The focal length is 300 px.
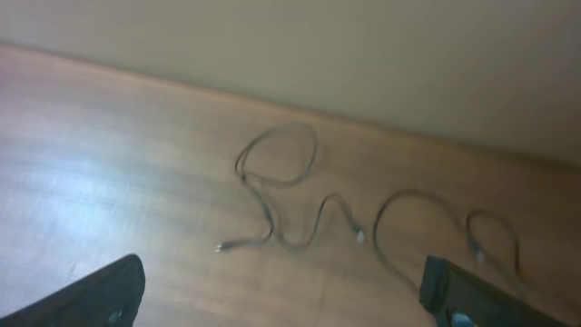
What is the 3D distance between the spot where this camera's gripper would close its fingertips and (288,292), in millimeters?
384

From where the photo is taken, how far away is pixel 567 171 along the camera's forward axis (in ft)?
1.830

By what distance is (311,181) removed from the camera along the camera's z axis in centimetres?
52.1

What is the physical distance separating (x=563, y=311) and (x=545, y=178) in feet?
0.751

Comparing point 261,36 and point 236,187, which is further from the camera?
point 236,187

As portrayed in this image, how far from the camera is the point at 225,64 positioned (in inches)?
21.29

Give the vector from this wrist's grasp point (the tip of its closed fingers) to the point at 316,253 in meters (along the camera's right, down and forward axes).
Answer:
(0.046, 0.110, 0.374)

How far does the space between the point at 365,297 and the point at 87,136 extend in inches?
21.77

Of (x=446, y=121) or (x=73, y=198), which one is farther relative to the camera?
(x=446, y=121)

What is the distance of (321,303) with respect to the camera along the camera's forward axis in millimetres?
439

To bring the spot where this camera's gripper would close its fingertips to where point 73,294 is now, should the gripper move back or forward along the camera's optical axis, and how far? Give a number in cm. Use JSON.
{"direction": "back", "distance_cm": 3.0}

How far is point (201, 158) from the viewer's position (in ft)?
1.732

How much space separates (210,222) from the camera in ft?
1.576

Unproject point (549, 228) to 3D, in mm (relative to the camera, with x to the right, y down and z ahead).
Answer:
(456, 114, 507)

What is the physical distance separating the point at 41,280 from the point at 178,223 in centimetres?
20.6

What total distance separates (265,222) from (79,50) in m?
0.524

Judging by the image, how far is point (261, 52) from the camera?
496 mm

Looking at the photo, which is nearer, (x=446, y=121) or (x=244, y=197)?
(x=244, y=197)

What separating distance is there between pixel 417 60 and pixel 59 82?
0.666 meters

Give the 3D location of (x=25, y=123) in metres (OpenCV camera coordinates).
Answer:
(-0.484, -0.073, 0.539)

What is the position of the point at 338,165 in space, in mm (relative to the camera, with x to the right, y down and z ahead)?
(92, 6, 537)

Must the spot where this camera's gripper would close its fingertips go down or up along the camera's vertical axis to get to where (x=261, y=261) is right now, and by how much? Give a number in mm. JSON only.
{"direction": "down", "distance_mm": 119}

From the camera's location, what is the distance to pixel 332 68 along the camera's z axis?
0.492m

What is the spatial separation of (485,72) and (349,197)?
27.9cm

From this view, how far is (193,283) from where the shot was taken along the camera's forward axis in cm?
44.1
